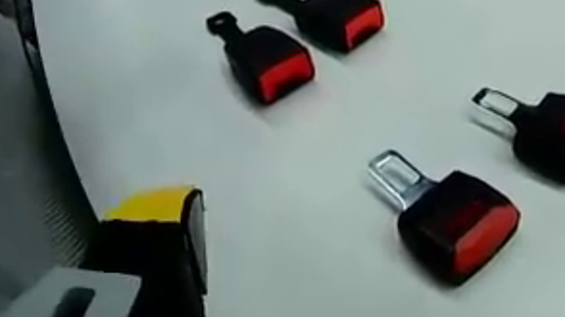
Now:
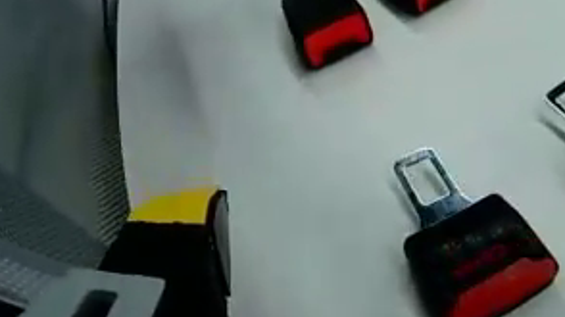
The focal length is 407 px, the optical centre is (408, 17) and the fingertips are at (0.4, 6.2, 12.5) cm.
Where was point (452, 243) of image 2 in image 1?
[437, 208]
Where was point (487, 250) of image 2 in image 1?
[465, 208]
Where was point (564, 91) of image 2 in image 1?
[484, 95]
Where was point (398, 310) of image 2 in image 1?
[400, 278]
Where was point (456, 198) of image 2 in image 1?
[425, 181]
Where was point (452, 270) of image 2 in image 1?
[443, 227]
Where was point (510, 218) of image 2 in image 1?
[476, 185]
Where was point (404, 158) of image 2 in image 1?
[374, 158]
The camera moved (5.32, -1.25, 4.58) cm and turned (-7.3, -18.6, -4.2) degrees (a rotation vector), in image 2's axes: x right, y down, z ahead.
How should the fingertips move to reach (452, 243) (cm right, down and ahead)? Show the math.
Match in image 1: (437, 208)
Lens distortion: significant, but it mostly cancels in the depth
With the camera's turn undone = (437, 208) rotated by (7.3, 18.6, 4.2) degrees = (560, 165)
Parallax in x = 560 − 452 = 108 px
Pixels from centre = 560 − 408 = 152 px
Depth = (focal length × move right − pixels from centre × move ahead) / parallax = (407 × 5.32 − 152 × 4.58) / 108 = (2165.24 − 696.16) / 108 = 1469.08 / 108 = 13.6 cm
Right of the camera ≈ 1.7 cm
Down from the camera ≈ 8.5 cm
From the fingertips = (right, down, depth) − fingertips = (1.7, 8.5, 13.6) − (0.4, 6.2, 12.5) = (1.3, 2.3, 1.1) cm
Would the fingertips close on that exact spot? no
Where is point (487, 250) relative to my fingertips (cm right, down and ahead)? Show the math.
Match in image 1: (465, 208)
Lens distortion: significant, but it mostly cancels in the depth
With the camera's turn undone = (465, 208) rotated by (7.3, 18.6, 4.2) degrees = (591, 171)
Parallax in x = 591 − 487 = 104 px
Pixels from centre = 591 − 408 = 183 px
Depth = (focal length × move right − pixels from centre × move ahead) / parallax = (407 × 5.32 − 183 × 4.58) / 104 = (2165.24 − 838.14) / 104 = 1327.1 / 104 = 12.8 cm
Right of the camera ≈ 2.8 cm
Down from the camera ≈ 8.4 cm
From the fingertips = (right, down, depth) − fingertips = (2.8, 8.4, 12.8) − (0.4, 6.2, 12.5) = (2.4, 2.2, 0.3) cm
Would the fingertips close on that exact spot? no
